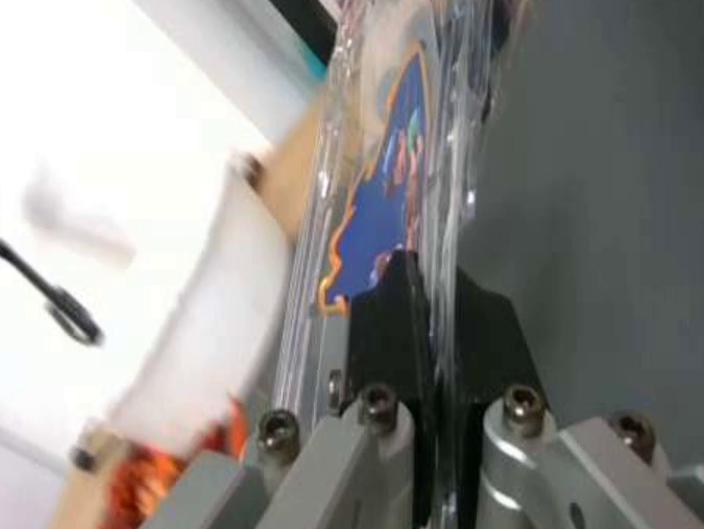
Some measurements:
In this photo, of pixel (670, 2) and pixel (90, 226), the more distant one is pixel (90, 226).
Along the camera's viewing axis, pixel (354, 217) is 6.4 in out.
The estimated depth of pixel (466, 113) from the camera is 5.2 in.
The camera sees pixel (701, 355) at a depth of 6.3 in.
